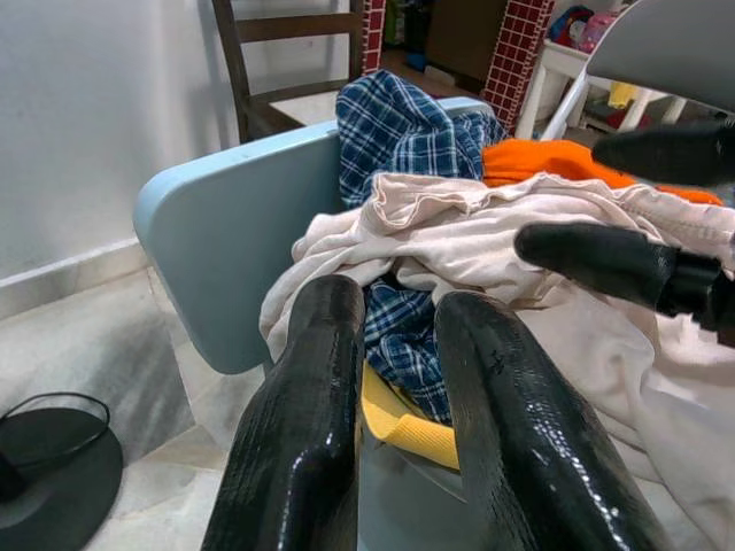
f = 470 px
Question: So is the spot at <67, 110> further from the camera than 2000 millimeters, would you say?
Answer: No

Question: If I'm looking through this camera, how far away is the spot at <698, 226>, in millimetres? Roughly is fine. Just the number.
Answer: 260

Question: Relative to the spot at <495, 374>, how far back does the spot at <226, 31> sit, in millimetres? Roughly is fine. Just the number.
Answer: 831

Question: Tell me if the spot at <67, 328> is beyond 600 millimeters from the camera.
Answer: Yes

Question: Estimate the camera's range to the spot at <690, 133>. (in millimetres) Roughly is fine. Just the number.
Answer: 197

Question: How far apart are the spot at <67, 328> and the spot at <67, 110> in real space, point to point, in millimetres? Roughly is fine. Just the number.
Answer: 441

